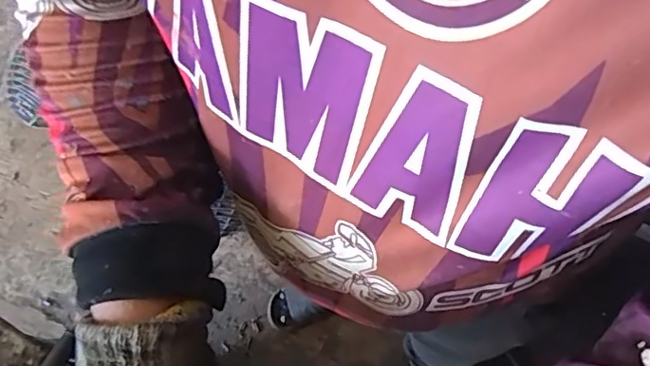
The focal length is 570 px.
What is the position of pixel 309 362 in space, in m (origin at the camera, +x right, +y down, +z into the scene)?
(-0.031, 0.387, 1.186)

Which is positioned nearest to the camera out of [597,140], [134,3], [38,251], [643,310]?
[597,140]

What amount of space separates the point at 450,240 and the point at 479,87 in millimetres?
77

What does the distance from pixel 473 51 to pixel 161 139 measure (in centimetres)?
17.5

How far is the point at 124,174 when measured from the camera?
0.29m

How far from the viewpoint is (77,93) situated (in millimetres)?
296

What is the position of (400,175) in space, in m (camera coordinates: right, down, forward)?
(0.033, -0.003, 0.242)

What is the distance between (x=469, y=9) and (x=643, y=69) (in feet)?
0.18

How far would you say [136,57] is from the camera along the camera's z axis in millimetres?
302

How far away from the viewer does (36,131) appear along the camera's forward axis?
1512 millimetres

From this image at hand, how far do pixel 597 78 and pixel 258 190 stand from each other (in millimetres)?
179

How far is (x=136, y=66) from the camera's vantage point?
302 millimetres

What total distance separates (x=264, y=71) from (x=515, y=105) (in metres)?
0.11

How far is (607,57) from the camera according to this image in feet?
0.56

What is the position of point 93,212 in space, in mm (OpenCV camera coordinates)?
(-114, 15, 280)

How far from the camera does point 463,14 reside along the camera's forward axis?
18.9 cm

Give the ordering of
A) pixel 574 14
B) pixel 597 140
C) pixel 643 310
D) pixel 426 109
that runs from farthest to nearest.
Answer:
pixel 643 310, pixel 426 109, pixel 597 140, pixel 574 14

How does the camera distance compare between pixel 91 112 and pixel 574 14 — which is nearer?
pixel 574 14

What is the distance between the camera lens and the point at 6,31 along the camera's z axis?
1613 mm

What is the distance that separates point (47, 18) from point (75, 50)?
0.068ft

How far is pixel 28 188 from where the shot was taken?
139.6 centimetres

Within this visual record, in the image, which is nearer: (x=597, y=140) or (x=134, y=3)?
(x=597, y=140)
